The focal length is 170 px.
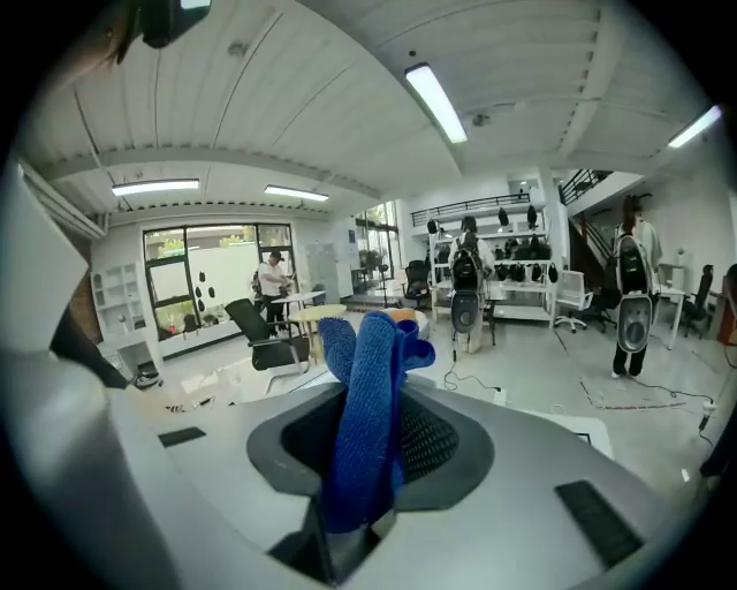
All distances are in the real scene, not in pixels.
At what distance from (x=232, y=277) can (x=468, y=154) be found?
214.01 inches

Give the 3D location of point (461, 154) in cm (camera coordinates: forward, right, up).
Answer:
(226.2, 149.9, 239.4)

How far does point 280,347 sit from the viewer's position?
4.900 ft

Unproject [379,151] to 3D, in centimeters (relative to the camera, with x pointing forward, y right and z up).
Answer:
(219.1, 10.9, 220.8)

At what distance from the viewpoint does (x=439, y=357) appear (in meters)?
1.881

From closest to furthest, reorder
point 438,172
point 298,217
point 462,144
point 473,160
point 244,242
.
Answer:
point 462,144 < point 473,160 < point 438,172 < point 244,242 < point 298,217

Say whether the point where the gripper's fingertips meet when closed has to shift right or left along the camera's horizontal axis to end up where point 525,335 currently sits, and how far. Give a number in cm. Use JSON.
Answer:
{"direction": "right", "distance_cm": 212.7}

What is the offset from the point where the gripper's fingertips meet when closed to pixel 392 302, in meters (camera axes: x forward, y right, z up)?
(3.917, 0.469, -0.080)

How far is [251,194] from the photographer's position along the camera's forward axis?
2834mm

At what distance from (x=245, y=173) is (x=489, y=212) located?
3.971 metres

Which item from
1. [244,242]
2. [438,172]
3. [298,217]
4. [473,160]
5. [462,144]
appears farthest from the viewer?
[298,217]

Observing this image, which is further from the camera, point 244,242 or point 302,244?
point 302,244

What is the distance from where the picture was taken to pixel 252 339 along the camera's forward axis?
124.8 cm

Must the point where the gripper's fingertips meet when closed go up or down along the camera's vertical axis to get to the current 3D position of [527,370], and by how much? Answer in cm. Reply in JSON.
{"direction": "down", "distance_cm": 69.0}

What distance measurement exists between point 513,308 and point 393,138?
3.325 m

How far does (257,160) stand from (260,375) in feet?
9.616

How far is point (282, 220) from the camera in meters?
4.159

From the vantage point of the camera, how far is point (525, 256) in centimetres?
201.9

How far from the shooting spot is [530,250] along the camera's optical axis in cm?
195.5

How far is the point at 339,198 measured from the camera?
152.01 inches

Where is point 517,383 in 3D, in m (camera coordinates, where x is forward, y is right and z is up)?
(1.224, 1.335, -0.794)

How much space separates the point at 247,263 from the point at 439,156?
182.79 inches

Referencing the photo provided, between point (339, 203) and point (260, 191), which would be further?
point (339, 203)

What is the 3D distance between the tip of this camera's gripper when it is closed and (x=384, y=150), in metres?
3.063

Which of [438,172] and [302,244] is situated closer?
[438,172]

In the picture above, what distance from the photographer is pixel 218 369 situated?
202.8 centimetres

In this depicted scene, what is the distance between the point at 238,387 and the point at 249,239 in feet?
11.613
